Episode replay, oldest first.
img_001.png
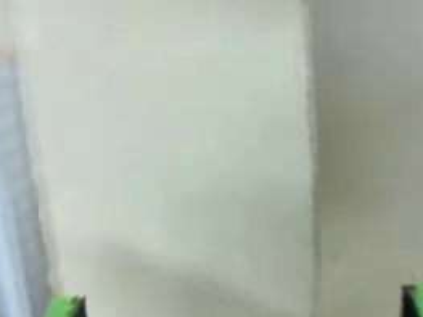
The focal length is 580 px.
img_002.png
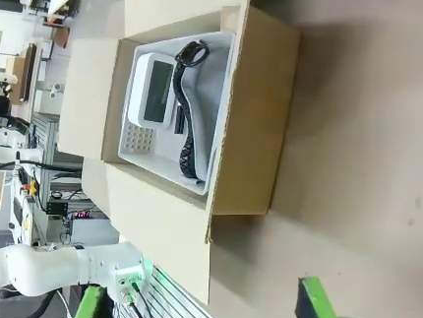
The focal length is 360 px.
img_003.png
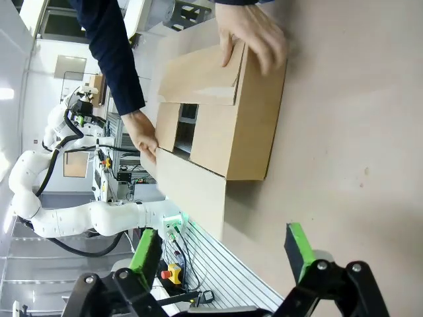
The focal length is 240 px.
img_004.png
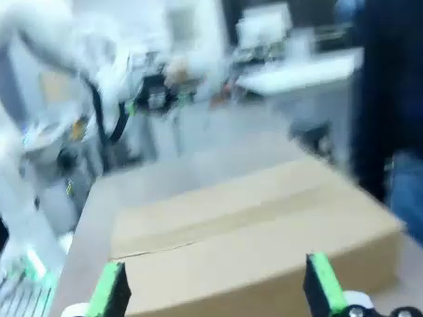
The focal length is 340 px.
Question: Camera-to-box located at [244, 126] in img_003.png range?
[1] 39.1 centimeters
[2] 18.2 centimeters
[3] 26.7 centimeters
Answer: [1]

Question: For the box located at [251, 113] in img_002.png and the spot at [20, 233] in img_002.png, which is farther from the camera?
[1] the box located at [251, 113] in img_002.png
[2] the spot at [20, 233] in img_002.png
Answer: [2]

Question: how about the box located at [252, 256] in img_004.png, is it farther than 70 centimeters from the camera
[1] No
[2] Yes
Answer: [1]

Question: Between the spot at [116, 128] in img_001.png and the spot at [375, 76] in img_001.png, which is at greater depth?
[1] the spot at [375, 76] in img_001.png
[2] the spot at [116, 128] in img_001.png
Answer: [1]

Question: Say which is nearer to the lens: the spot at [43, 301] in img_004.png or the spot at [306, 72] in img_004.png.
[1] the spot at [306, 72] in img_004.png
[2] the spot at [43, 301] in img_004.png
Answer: [2]

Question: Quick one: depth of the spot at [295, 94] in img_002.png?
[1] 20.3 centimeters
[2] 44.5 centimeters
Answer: [2]

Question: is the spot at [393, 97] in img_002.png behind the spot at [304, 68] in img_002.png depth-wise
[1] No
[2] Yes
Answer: [1]

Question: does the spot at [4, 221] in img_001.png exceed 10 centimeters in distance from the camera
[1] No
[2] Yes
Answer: [2]

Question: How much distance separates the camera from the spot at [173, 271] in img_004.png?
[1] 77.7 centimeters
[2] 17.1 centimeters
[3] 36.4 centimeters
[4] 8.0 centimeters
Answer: [3]

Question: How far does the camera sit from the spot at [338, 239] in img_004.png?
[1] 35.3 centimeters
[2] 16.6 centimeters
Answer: [1]

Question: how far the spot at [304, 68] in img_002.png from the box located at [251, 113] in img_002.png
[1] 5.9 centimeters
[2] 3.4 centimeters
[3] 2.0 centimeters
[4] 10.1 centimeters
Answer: [4]

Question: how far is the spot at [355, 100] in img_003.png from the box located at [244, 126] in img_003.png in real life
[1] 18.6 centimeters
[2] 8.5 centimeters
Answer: [1]

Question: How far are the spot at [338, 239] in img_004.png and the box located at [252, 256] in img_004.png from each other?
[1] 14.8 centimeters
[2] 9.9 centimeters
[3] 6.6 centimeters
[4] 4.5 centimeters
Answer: [2]

